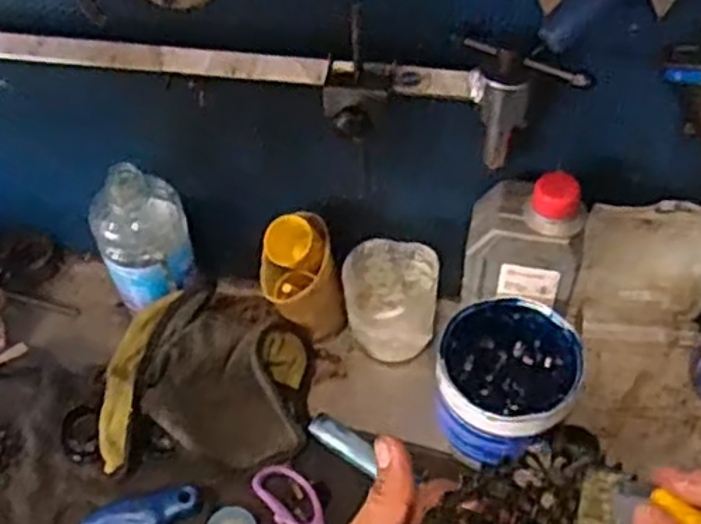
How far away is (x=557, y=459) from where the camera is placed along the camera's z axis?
1.491 ft

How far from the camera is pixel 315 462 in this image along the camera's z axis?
2.117ft

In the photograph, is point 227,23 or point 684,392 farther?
point 684,392

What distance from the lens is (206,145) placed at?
63.9cm

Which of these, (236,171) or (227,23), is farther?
(236,171)

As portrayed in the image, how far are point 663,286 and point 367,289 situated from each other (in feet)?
0.772

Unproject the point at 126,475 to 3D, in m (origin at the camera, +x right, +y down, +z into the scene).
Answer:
(-0.173, 0.165, 0.651)

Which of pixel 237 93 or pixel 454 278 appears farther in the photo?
pixel 454 278

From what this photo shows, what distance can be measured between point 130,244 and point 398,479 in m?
0.336

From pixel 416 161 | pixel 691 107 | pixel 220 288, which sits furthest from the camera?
pixel 220 288

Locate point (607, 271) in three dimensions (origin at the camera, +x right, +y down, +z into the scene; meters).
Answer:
(0.203, 0.007, 0.677)

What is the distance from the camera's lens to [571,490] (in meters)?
0.449

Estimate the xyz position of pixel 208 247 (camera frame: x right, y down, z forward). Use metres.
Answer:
(-0.119, -0.012, 0.703)

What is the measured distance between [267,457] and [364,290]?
153 millimetres

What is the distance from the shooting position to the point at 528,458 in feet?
1.452

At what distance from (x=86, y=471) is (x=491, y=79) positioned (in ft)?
1.389

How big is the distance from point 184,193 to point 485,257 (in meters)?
0.240

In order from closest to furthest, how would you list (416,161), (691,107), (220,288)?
(691,107) → (416,161) → (220,288)

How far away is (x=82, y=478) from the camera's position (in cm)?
65.5

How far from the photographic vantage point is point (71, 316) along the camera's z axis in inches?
29.83

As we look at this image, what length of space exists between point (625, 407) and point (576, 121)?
0.236 meters

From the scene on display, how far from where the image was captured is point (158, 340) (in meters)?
0.688

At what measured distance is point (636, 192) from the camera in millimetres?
598
